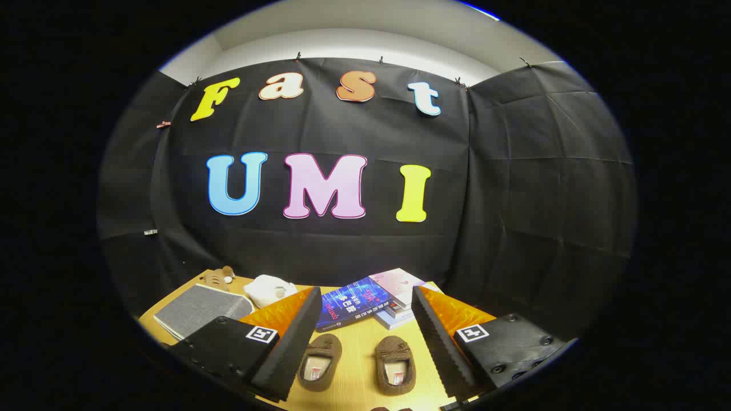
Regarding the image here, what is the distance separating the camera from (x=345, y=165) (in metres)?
0.789

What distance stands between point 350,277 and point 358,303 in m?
0.351

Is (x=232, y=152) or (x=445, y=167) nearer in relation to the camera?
(x=232, y=152)

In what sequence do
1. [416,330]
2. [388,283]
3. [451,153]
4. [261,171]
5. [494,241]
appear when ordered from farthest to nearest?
[451,153] > [494,241] > [261,171] > [388,283] > [416,330]

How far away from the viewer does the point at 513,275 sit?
665mm

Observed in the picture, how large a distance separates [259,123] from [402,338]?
1.131 m

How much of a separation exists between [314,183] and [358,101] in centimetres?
50.7

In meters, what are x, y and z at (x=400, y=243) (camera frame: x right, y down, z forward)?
(0.151, 0.173, 0.907)

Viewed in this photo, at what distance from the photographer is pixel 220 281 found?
0.552 meters

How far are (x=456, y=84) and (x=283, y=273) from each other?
5.430 feet

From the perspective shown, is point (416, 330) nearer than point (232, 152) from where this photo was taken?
Yes

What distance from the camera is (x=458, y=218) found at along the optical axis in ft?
3.187

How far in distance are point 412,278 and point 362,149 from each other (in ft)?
2.170

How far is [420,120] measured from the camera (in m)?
0.840

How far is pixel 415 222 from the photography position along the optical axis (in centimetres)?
91.0

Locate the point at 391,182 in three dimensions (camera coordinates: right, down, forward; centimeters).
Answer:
(9.9, -15.9, 85.2)

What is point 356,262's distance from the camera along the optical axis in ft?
2.845

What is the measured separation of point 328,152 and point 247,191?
0.421m

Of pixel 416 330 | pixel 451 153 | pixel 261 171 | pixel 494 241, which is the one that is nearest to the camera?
pixel 416 330

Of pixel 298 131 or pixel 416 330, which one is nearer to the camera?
pixel 416 330

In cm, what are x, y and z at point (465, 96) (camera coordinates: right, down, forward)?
(61.7, -86.6, 86.8)

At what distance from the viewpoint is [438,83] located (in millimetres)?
830

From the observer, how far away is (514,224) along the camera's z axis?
70.6 cm
